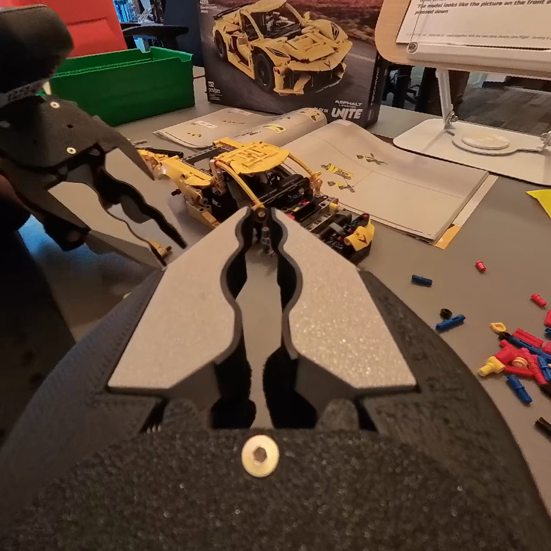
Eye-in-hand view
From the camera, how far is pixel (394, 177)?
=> 401 mm.
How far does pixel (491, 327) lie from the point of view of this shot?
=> 237 mm.
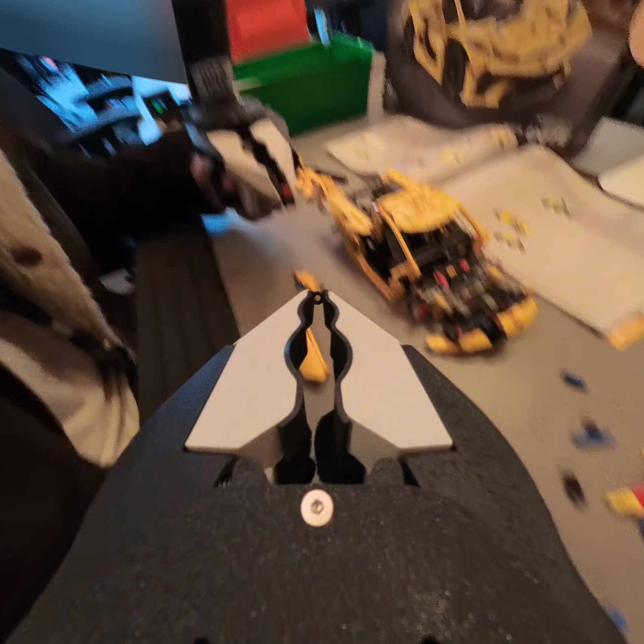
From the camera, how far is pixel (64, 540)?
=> 167 mm.
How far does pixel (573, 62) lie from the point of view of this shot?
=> 342 mm.
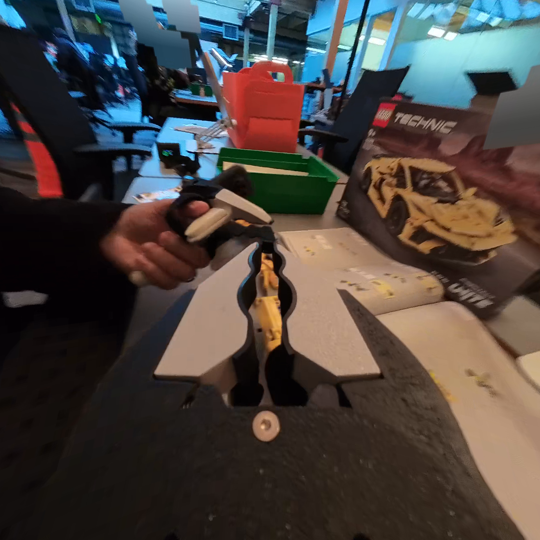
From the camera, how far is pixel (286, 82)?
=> 903 mm.
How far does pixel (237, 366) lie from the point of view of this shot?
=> 70 mm.
